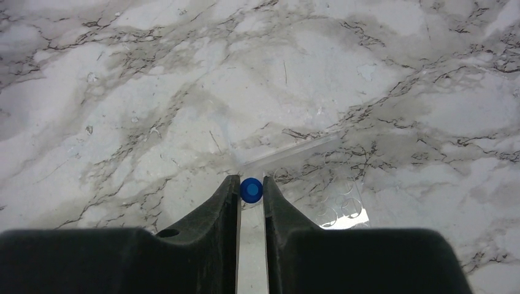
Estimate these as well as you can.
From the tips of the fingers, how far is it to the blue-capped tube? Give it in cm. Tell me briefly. About 0.8 cm.
